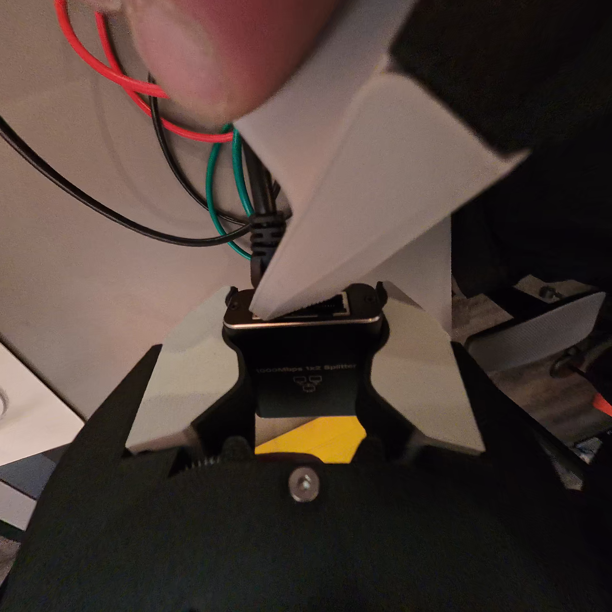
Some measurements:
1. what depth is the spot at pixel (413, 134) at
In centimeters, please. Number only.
2.9
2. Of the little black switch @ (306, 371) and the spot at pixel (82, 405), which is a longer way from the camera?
spot at pixel (82, 405)
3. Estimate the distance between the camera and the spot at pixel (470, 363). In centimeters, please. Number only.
7.9
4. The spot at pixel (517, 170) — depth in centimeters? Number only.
27.3
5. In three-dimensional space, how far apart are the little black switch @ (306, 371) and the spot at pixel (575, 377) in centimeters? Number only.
276.3
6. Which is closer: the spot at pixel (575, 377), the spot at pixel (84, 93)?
spot at pixel (84, 93)
